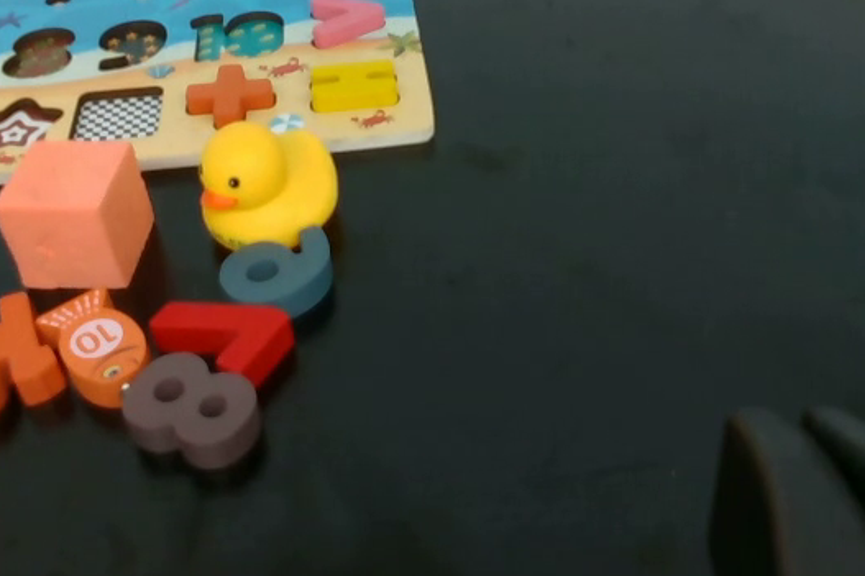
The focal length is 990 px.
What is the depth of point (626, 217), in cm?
31.1
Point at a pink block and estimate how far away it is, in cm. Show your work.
Location: (345, 17)
Endpoints: (322, 20), (384, 20)
Apparent size = 384 - 322 = 62 px
Physical size: about 2.6 cm
Depth = focal length * physical size / apparent size = 990 * 2.6 / 62 = 41.5 cm
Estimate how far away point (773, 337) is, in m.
0.271
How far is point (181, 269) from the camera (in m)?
0.309
